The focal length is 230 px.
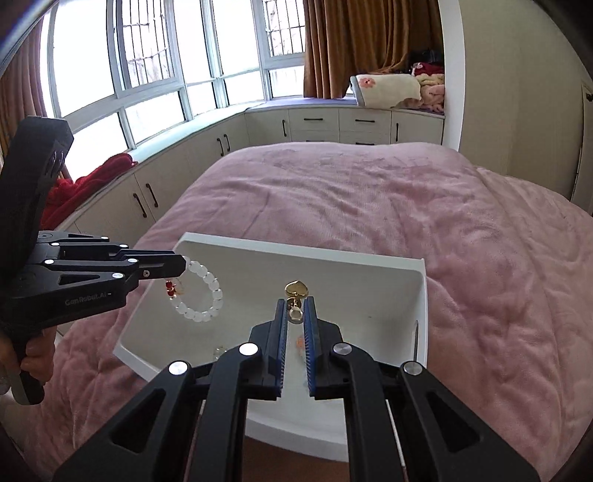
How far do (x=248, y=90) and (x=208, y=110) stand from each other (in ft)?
1.52

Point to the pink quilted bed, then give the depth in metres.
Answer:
[408, 208], 0.399 metres

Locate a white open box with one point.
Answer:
[297, 251]

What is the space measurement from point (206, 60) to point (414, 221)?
2558mm

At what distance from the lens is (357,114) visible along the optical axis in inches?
50.90

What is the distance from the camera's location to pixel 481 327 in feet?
0.67

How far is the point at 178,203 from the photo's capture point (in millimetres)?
556

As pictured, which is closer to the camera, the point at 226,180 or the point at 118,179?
the point at 226,180

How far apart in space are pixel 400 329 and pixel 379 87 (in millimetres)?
1442

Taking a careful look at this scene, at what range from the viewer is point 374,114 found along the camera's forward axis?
1.25 meters

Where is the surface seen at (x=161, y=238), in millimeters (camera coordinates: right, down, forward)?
(-295, -17, 436)

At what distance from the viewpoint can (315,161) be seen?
1.914 ft

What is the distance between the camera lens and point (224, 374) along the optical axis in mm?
63

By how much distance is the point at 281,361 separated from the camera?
0.08 metres

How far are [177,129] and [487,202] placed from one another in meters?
1.81

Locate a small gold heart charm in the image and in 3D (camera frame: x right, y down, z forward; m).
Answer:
(295, 289), at (0.000, 0.025, 0.130)

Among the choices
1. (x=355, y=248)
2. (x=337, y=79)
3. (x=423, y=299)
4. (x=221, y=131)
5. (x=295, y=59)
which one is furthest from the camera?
(x=295, y=59)

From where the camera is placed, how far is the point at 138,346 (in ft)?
0.65

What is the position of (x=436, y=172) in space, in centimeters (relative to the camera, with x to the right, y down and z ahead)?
(32.0, -16.8, 42.9)

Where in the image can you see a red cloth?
(93, 178)
